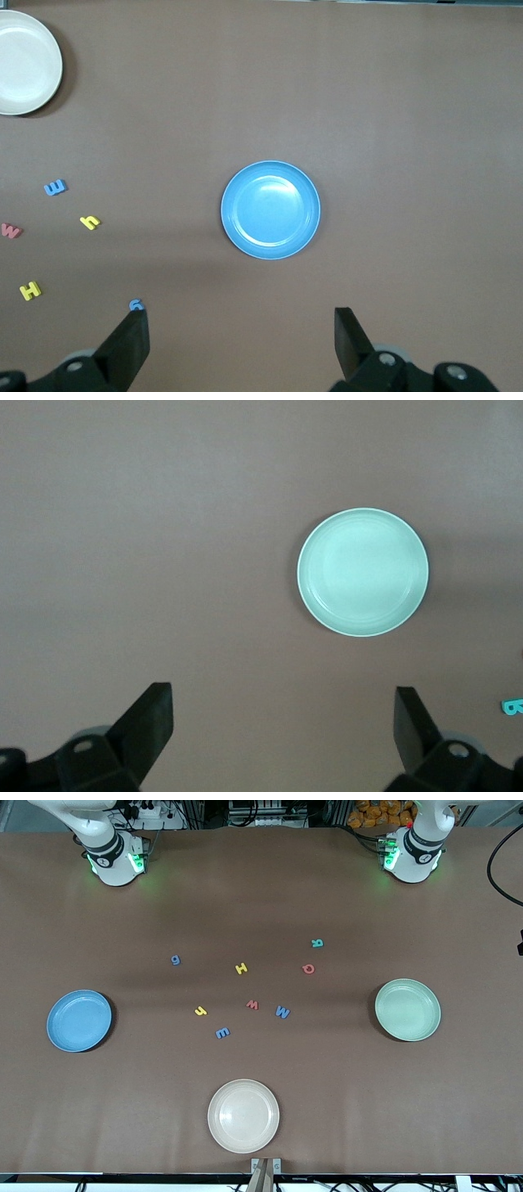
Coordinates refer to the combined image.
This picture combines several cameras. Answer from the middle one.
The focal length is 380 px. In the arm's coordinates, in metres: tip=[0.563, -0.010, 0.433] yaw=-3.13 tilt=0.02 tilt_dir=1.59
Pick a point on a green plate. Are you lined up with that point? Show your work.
Green plate: pixel (362, 572)
Spot straight below the gripper: (302, 573)
Offset right in the picture: about 0.096 m
Offset up in the picture: about -0.004 m
Picture right, in the arm's axes = (cos(yaw), sin(yaw)) = (cos(-3.13), sin(-3.13)) = (-1.000, -0.012)
Picture up, in the arm's axes = (-sin(yaw), cos(yaw)) = (0.012, -1.000)
Move = offset right * picture right + offset up * picture up = 0.096 * (-1.000, -0.012) + (-0.004) * (0.012, -1.000) = (-0.096, 0.003) m
Target = tip + move = (0.563, -0.010) + (-0.096, 0.003) = (0.467, -0.007) m
Length of the move = sqrt((-0.096)^2 + 0.003^2) = 0.096 m
Lined up (within 0.02 m)? 0.096 >= 0.02, so no
